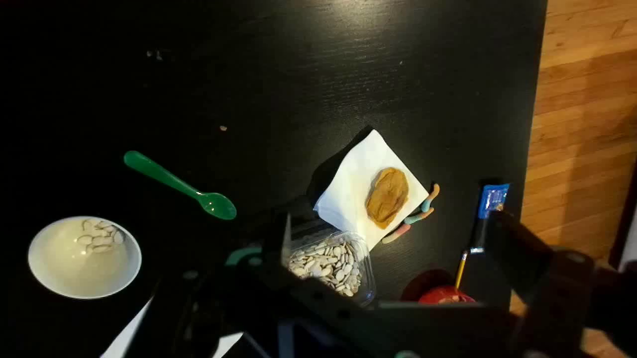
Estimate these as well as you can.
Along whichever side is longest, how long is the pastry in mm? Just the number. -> 89
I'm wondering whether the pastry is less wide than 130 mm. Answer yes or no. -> Yes
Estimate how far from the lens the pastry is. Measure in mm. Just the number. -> 574
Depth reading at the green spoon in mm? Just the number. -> 487
